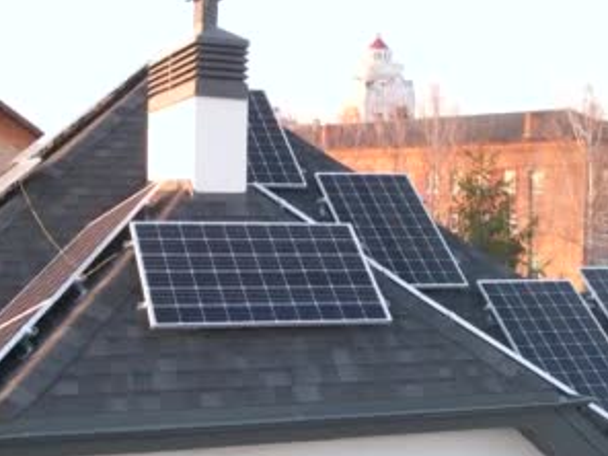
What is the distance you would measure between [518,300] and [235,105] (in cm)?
508

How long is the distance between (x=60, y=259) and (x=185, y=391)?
282 centimetres

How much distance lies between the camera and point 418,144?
62.6 m

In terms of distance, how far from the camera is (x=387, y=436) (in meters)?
7.85

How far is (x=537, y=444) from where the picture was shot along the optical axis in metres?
8.20

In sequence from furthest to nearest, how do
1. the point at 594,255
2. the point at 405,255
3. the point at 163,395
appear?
the point at 594,255, the point at 405,255, the point at 163,395

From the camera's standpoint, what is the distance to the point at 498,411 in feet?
25.6

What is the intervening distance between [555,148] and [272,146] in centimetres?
4998

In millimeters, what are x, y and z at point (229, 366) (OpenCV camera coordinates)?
(-594, 1098, 7595)

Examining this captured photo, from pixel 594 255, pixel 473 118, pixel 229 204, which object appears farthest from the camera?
pixel 473 118

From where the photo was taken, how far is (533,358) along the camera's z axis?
11413mm

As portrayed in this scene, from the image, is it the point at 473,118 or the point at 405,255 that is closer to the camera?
the point at 405,255

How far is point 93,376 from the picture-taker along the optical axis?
23.5 ft

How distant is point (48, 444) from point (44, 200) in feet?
15.4

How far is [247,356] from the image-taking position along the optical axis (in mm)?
7749

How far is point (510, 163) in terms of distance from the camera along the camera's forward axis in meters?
64.4

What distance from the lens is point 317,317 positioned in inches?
321

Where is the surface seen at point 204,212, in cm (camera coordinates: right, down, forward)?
(-96, -15, 924)

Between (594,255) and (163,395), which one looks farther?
(594,255)

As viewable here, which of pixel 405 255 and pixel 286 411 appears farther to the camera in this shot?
pixel 405 255

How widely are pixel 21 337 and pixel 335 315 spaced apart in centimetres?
259

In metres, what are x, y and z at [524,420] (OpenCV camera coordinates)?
(1.82, 1.58, 7.93)

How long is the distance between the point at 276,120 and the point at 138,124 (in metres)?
3.15
